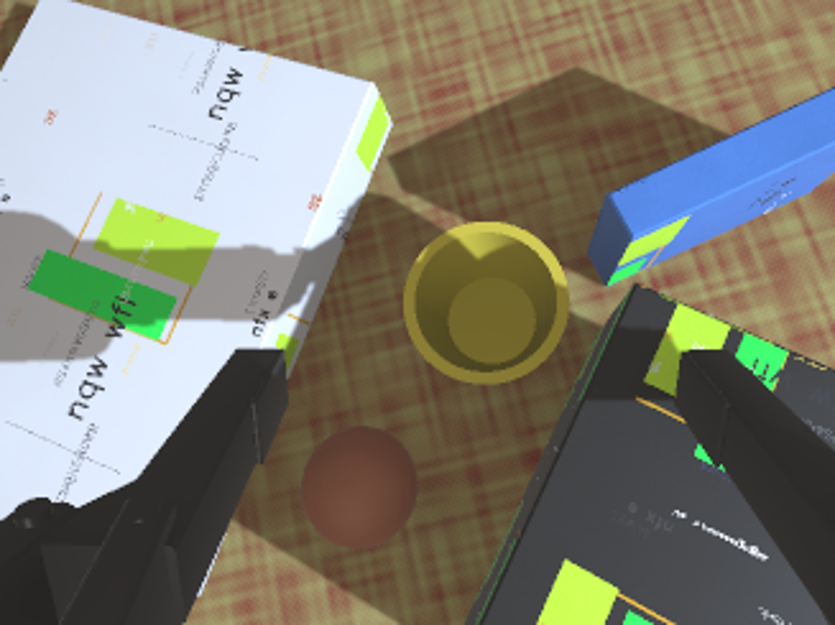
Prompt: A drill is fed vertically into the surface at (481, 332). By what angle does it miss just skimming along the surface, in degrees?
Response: about 90°

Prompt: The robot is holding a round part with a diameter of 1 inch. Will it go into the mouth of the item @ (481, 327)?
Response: yes

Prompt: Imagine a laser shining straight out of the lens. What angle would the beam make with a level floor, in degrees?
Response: about 76°

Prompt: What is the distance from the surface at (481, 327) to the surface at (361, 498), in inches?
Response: about 3 inches

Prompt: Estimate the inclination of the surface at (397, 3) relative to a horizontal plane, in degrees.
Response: about 0°

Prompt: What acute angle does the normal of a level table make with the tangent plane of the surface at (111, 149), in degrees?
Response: about 90°

